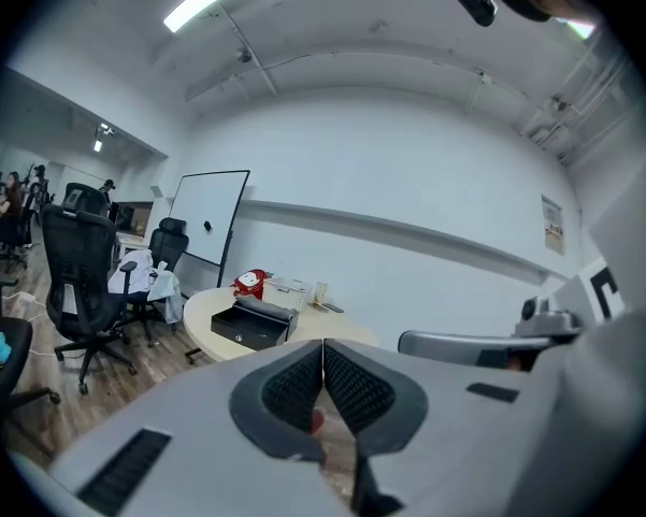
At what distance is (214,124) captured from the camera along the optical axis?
1.783 m

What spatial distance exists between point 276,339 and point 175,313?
1540 mm

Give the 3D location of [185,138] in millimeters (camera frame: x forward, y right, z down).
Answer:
(1841, -2327, -2047)

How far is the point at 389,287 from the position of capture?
47.13 inches

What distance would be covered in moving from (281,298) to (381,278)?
2.546 ft

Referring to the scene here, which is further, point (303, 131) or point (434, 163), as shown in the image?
point (303, 131)

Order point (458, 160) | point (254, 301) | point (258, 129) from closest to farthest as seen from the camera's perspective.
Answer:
point (254, 301), point (458, 160), point (258, 129)

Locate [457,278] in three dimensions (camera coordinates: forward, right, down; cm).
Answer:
(107.4, 106.4, 16.5)

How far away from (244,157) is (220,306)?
162.8 cm

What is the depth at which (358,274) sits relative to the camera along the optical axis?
4.137 feet

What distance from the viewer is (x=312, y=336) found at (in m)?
0.639

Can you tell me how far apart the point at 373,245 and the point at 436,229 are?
0.491m

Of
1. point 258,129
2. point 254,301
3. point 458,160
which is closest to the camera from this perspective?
point 254,301

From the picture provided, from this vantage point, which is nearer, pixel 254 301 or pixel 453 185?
pixel 254 301

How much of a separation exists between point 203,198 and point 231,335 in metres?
1.607

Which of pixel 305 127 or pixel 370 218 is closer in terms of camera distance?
pixel 370 218

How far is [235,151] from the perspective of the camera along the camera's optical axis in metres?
1.556

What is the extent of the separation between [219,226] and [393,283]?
5.102ft

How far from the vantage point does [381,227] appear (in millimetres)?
1248

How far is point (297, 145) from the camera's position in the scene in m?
1.359

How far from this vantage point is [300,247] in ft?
4.559

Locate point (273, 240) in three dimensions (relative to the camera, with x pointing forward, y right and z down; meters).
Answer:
(1.458, -0.458, -0.170)

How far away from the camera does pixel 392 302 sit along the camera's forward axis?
3.877 ft
